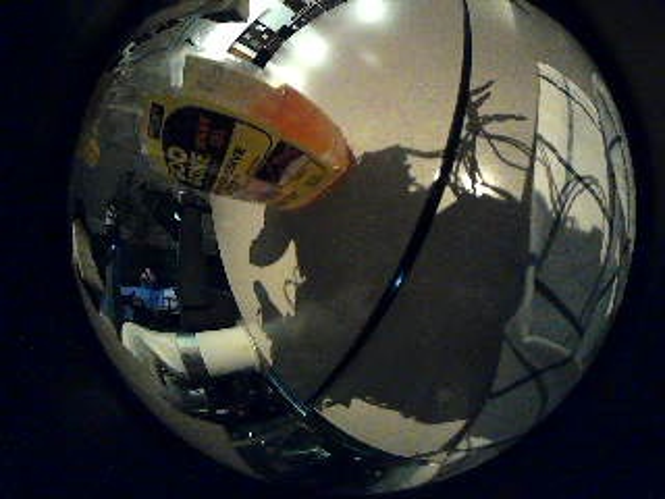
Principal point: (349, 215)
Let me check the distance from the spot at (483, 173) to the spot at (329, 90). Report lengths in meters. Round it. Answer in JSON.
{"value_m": 0.14}
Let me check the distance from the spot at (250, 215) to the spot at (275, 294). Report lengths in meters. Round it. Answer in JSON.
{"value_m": 0.10}
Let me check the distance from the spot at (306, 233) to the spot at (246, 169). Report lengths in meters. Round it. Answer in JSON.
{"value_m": 0.06}
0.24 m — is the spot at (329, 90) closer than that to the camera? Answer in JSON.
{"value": true}
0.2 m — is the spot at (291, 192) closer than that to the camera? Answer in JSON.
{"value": true}
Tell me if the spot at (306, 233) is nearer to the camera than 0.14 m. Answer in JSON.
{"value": true}
